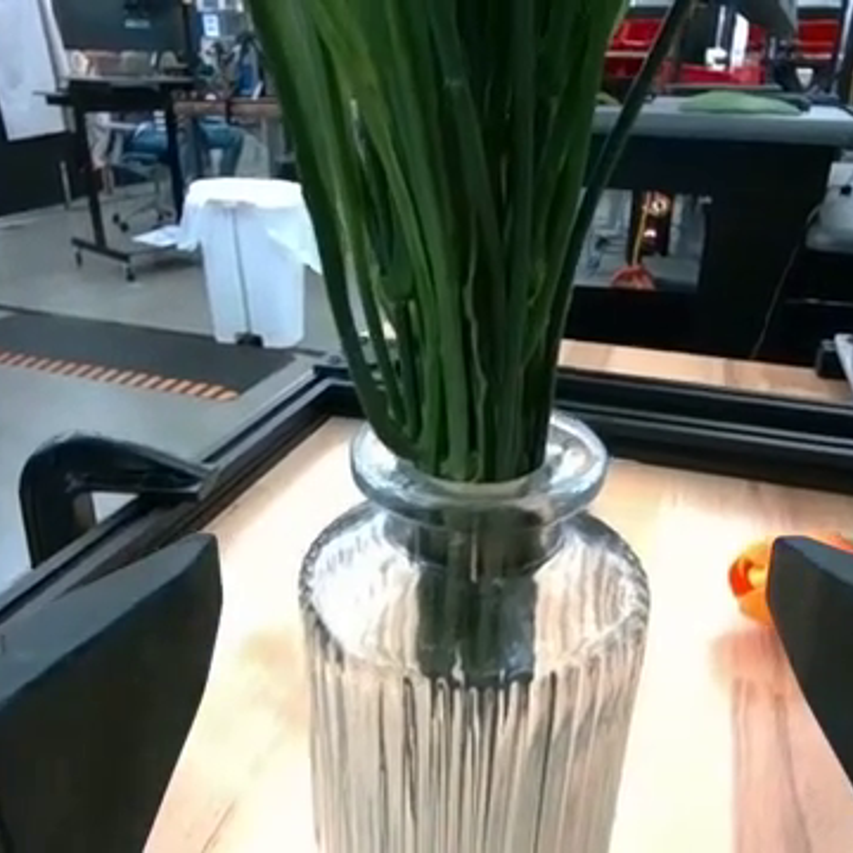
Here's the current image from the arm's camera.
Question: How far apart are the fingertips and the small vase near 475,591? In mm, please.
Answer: 11 millimetres

